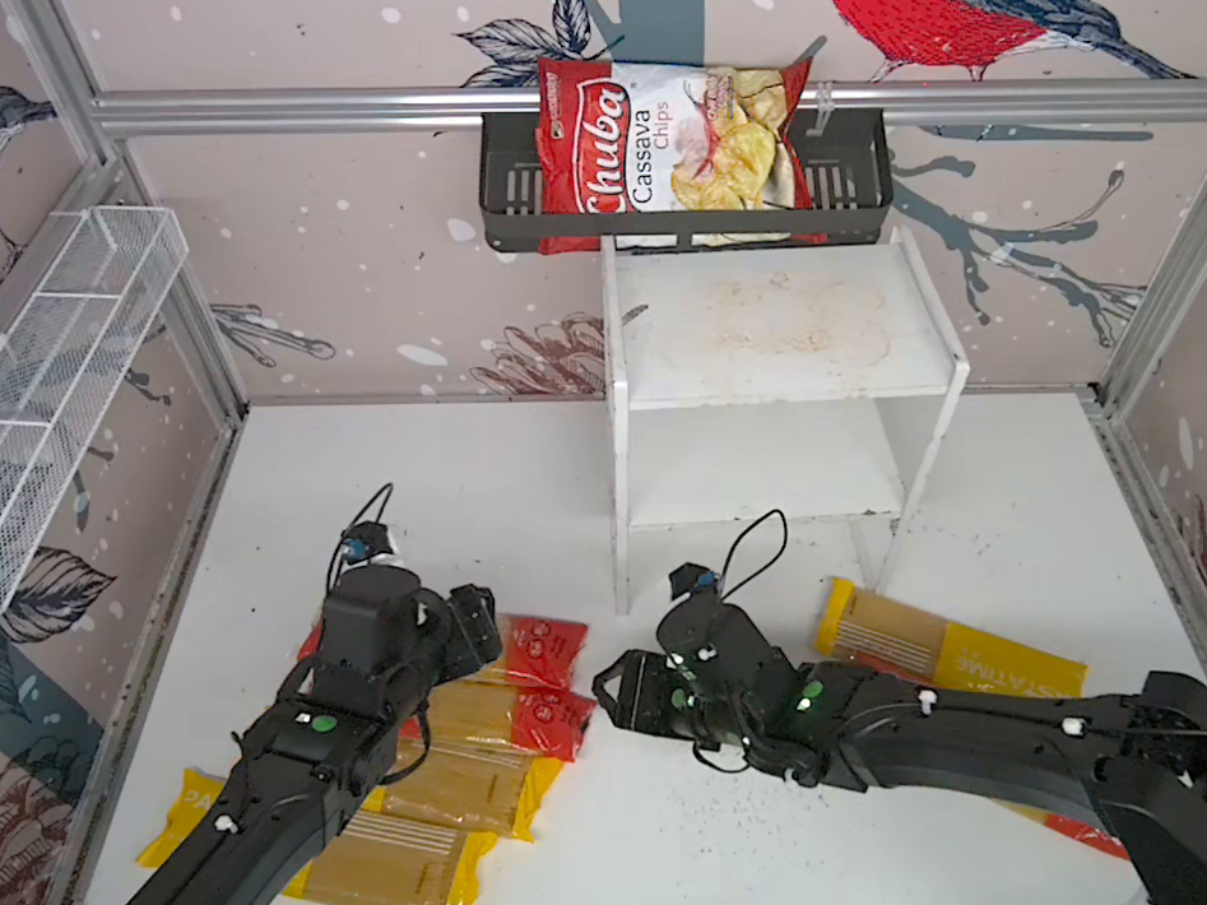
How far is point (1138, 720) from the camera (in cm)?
49.7
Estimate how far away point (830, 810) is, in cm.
88.6
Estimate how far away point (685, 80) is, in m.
0.866
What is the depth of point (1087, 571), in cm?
105.7
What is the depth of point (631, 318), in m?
0.836
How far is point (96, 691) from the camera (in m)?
0.979
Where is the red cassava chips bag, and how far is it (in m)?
(608, 135), 0.881 m
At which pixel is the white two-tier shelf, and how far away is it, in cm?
(750, 390), 77.8 cm
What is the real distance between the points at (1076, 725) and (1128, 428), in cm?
89.4
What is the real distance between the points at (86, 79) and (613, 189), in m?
0.540
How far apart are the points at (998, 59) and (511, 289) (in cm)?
58.6
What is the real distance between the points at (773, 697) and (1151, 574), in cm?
63.1
